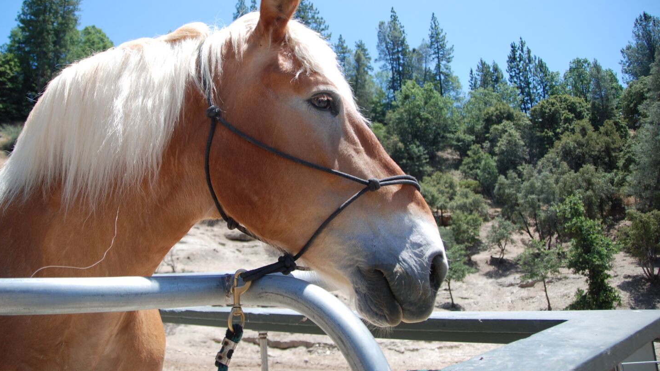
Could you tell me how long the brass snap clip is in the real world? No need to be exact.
12 cm.
